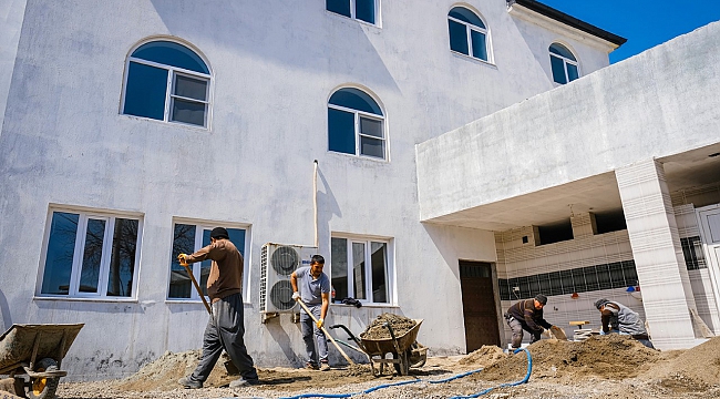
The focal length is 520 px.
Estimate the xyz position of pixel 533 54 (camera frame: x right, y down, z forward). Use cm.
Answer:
(493, -411, 1470)

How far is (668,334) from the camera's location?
24.7ft

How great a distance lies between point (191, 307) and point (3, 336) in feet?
11.5

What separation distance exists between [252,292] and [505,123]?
5.71 meters

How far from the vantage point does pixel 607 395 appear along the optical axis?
4.85 m

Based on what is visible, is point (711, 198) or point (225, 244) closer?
point (225, 244)

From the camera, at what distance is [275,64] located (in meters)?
10.4

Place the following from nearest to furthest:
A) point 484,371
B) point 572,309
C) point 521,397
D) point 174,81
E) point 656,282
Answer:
point 521,397 → point 484,371 → point 656,282 → point 174,81 → point 572,309

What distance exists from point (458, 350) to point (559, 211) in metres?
3.68

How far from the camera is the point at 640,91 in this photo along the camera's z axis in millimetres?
8242

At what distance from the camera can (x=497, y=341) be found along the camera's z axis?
12.4m

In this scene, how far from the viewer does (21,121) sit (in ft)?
25.7

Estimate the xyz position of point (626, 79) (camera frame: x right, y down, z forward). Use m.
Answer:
(4.35, -1.96, 8.45)

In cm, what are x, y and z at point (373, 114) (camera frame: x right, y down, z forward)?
(31, -189, 1157)

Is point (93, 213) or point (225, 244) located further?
point (93, 213)

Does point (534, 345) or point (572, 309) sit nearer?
point (534, 345)

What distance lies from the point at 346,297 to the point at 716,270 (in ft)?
20.8

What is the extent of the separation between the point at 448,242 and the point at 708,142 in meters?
5.50

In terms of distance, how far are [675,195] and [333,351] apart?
7.21 m

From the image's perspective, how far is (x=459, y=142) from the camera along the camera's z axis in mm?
10812

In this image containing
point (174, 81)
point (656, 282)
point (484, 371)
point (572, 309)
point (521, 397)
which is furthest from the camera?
point (572, 309)

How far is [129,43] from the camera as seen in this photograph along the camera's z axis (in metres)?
9.05

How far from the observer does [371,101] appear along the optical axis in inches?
459
